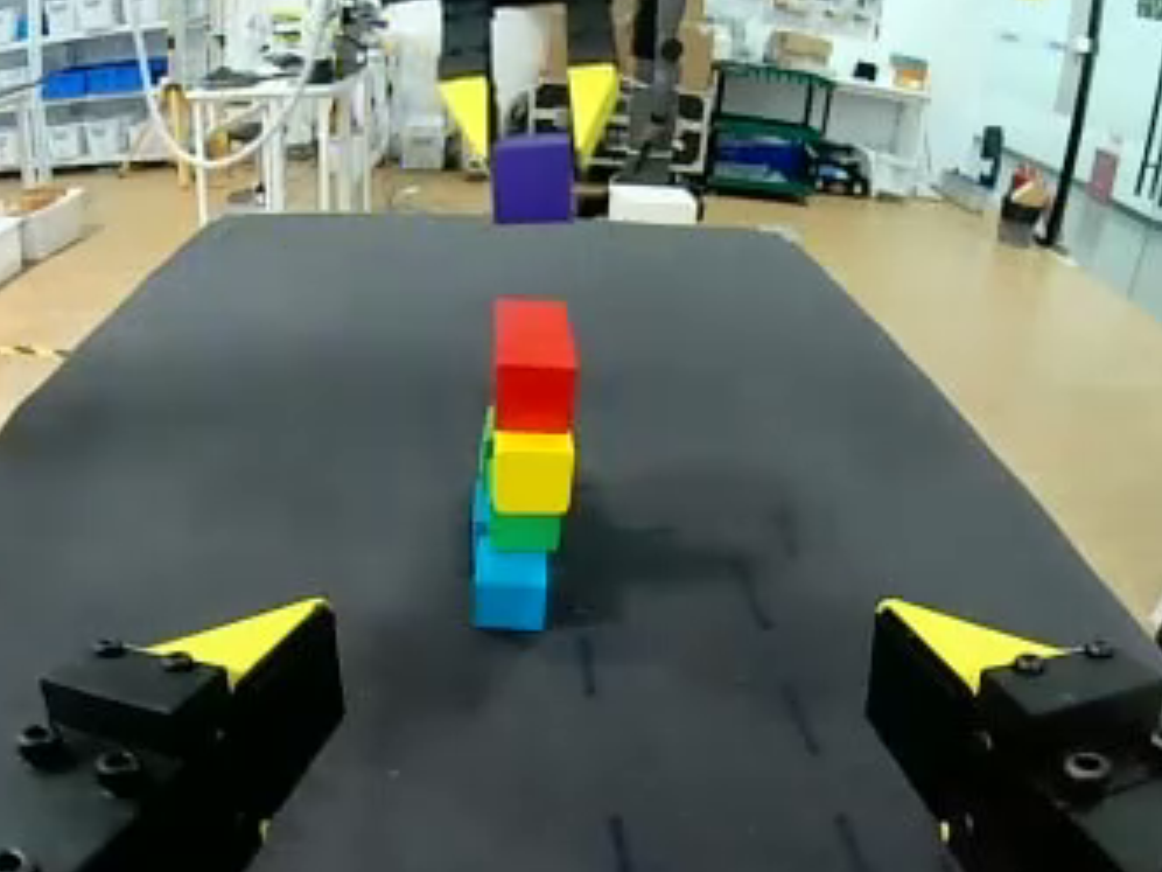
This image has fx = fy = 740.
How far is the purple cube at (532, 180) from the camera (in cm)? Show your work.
Real size ≈ 3.3 cm
Edge pixels: (532, 134), (532, 222)
Size in pixels = 222 − 134 = 88 px
Distance from the camera = focal length × real size / size in pixels = 740 × 3.3 / 88 = 27.8 cm
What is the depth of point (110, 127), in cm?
361.1
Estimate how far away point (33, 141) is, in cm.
323.1
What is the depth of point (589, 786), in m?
0.238
